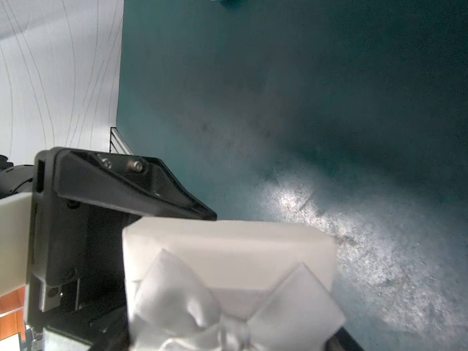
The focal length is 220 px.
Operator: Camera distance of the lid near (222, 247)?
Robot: 7.1 centimetres.
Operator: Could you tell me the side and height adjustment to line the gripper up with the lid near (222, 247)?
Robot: Right by 0.1 centimetres, up by 3.9 centimetres.
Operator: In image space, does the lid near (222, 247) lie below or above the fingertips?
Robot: Above.
